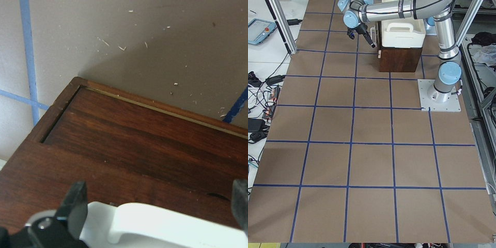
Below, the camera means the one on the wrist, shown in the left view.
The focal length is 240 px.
1. Alignment to the white handle @ x=179, y=225, two components please: lateral and vertical. Answer in centimeters.
1.5 cm right / 3.6 cm down
2. How much reach is still needed along the approach axis to get level with the drawer @ x=143, y=149 (centimeters)?
About 7.5 cm
3. Does the drawer @ x=143, y=149 appear on the right-hand side relative to the gripper? Yes or no?
No
